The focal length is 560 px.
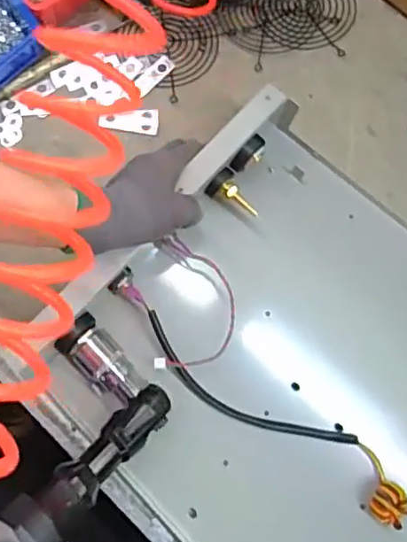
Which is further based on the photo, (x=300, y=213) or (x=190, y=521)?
(x=300, y=213)

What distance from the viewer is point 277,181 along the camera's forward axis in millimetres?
544

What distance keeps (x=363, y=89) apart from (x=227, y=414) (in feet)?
1.14

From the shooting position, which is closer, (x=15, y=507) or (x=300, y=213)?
(x=15, y=507)

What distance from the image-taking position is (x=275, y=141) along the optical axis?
0.54 metres

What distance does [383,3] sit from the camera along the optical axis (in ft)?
1.92

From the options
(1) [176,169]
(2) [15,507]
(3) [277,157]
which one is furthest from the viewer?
(3) [277,157]

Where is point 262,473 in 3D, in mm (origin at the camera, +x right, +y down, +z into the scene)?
(45, 157, 502)

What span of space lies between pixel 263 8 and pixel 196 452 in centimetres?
44.9

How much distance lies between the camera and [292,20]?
585mm

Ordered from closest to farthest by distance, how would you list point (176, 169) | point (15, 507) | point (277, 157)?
point (15, 507) < point (176, 169) < point (277, 157)

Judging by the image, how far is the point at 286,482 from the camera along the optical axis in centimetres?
50.4

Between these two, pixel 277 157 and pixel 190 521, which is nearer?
pixel 190 521

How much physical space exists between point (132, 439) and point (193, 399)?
0.07 meters

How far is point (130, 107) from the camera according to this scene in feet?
1.86

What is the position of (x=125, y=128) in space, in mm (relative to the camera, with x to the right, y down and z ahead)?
(-81, -149, 561)

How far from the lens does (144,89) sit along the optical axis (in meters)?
0.57

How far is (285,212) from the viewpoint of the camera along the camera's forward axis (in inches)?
21.36

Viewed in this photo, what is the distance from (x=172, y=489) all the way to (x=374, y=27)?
19.35 inches

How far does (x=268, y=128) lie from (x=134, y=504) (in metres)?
0.35

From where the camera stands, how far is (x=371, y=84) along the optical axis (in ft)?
1.89

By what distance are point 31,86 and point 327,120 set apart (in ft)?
1.03

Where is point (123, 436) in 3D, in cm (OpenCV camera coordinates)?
(-6.4, 12.2, 46.2)
